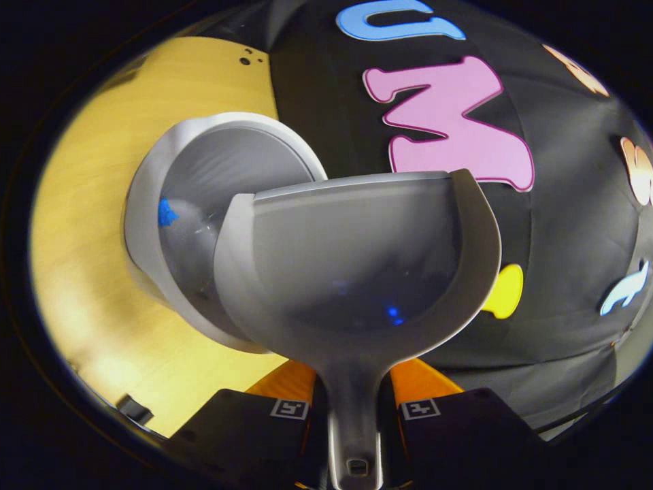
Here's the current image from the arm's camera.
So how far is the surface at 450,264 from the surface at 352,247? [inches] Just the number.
3.0
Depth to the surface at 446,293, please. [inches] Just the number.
5.2
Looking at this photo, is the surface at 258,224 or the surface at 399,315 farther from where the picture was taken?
surface at 258,224
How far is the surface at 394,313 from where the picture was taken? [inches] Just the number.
5.5
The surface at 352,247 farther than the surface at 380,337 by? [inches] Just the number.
1.4
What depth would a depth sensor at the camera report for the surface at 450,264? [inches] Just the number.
5.4
